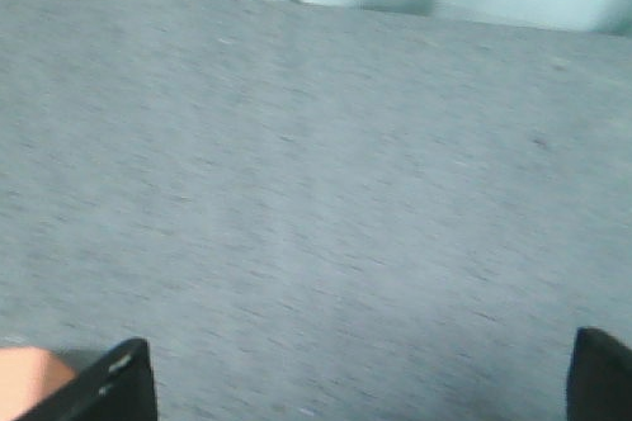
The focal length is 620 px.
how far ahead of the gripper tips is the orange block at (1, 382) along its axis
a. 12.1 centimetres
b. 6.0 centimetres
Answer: a. 12.1 centimetres
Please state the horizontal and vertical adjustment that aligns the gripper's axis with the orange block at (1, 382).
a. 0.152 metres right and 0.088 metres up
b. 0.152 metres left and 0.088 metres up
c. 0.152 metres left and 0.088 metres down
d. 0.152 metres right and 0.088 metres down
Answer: c. 0.152 metres left and 0.088 metres down
